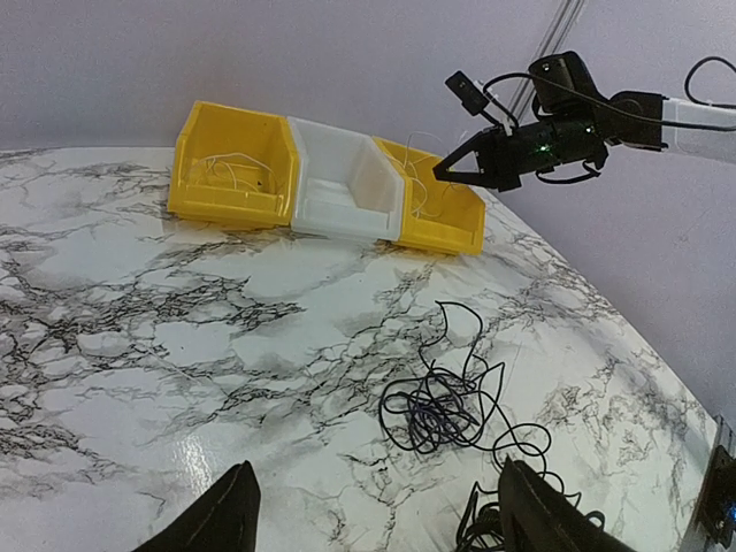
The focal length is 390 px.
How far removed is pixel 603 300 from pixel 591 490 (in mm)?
425

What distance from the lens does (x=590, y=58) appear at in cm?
62.2

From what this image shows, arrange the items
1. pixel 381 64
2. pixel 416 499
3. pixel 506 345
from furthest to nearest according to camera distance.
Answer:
1. pixel 381 64
2. pixel 506 345
3. pixel 416 499

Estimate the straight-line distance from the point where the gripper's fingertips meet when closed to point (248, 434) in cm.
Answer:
15.4

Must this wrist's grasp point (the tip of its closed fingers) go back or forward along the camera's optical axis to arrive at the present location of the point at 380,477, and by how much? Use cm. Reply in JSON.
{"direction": "forward", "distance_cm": 13.5}

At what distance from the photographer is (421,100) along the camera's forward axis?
0.652 m

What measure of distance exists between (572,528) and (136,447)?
0.219 metres

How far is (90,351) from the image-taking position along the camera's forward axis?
210 mm

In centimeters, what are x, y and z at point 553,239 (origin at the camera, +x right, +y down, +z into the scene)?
(37.3, -9.1, 75.0)

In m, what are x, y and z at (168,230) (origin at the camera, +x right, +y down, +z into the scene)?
(-0.197, -0.050, 0.332)

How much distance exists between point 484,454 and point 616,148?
2.109 ft

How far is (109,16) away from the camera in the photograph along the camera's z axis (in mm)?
317

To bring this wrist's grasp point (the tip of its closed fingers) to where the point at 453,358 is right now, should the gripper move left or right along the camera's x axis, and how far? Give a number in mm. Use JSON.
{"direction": "right", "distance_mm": 71}

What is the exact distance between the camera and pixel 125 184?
360mm

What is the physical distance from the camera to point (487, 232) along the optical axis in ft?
2.007

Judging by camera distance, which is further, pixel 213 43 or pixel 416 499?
pixel 213 43

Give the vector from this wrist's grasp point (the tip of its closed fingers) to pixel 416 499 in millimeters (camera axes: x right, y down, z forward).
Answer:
(26, 87, 131)

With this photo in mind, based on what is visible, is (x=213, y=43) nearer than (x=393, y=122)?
Yes

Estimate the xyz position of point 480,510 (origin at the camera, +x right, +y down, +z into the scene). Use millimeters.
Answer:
(71, 152, 225)

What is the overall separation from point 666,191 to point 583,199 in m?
0.175

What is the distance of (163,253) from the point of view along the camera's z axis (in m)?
0.308

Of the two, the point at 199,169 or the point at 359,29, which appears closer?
the point at 199,169

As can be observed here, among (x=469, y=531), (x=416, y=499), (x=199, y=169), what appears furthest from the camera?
(x=199, y=169)

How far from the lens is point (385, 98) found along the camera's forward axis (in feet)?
2.013

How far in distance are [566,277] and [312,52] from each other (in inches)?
21.34

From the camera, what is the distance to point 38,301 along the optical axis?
0.702 feet

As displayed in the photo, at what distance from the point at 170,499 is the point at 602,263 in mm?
757
